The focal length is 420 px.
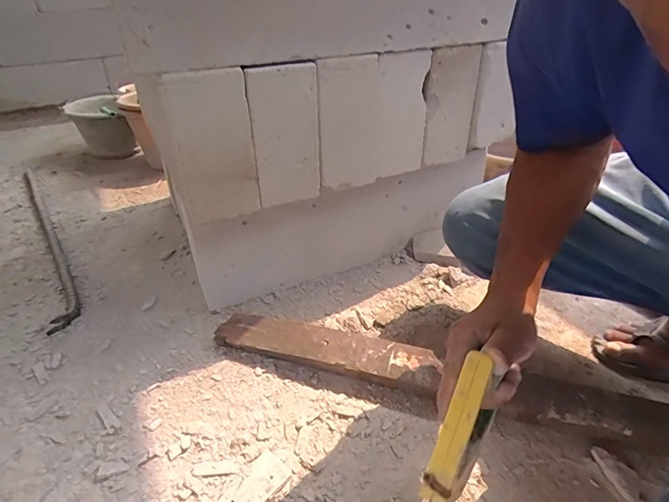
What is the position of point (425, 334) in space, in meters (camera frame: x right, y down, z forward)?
(0.149, 0.136, 0.683)

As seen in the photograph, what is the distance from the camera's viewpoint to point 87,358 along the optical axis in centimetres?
65.3

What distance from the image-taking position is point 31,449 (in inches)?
20.80

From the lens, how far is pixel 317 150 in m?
0.619

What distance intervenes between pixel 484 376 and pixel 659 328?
1.508 feet

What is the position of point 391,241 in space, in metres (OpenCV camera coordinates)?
(0.116, -0.019, 0.849)

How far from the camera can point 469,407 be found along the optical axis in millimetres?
325

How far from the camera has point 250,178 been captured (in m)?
0.583

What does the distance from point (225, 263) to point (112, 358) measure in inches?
8.88

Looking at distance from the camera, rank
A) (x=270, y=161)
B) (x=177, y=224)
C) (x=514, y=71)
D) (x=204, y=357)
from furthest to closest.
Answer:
(x=177, y=224)
(x=204, y=357)
(x=270, y=161)
(x=514, y=71)

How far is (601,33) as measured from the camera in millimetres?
240

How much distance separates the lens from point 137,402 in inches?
23.05

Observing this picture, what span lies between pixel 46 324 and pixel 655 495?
2.921 feet

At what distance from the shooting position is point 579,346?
65.4 cm

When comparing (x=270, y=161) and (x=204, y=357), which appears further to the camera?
(x=204, y=357)

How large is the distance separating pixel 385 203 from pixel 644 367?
470 mm

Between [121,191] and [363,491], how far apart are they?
1.004m

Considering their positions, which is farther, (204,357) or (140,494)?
(204,357)

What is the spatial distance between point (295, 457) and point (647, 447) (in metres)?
0.424

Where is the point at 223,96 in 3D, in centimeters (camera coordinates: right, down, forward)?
(-13.5, -18.9, 51.1)

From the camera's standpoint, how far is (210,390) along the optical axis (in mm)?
598

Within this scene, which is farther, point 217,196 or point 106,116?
point 106,116

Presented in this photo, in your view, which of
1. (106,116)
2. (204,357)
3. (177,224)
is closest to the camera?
(204,357)
